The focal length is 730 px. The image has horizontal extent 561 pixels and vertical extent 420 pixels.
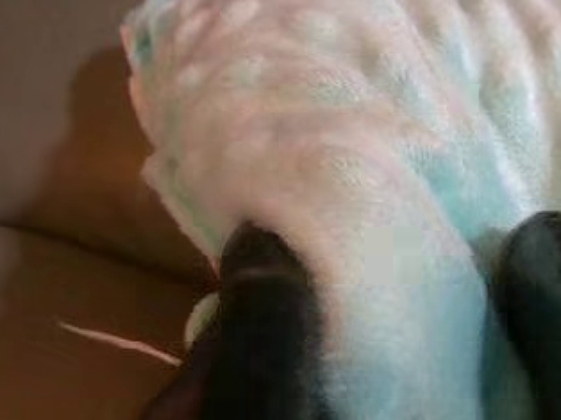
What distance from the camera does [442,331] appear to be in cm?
8.1

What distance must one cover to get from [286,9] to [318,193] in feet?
0.251

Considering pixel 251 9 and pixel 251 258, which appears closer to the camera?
pixel 251 258

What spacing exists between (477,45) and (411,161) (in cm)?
5.2

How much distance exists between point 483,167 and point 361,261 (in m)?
0.047

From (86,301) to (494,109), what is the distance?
17.1 centimetres

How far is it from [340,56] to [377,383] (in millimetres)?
75

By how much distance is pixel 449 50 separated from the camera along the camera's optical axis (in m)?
0.140

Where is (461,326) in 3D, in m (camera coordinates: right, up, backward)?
(0.021, -0.014, -0.083)

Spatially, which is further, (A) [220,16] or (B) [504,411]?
(A) [220,16]

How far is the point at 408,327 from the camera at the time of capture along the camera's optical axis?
0.078 metres

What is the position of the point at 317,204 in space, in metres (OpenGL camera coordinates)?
(0.005, 0.001, -0.087)

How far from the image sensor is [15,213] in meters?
0.272

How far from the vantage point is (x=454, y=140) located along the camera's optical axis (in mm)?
120

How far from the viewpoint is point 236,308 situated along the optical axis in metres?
0.074

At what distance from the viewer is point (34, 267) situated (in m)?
0.264

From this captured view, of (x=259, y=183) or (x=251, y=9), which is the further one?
(x=251, y=9)

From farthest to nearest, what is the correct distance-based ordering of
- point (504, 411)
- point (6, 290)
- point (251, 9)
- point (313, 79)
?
1. point (6, 290)
2. point (251, 9)
3. point (313, 79)
4. point (504, 411)

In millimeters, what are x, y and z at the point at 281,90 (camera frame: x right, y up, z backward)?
(0, 20, -123)

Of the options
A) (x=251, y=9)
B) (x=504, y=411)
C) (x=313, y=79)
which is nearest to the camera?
(x=504, y=411)

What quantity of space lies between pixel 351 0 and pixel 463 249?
7.7cm

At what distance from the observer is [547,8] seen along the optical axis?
14.8cm

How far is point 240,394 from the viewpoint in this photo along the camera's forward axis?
0.063 metres
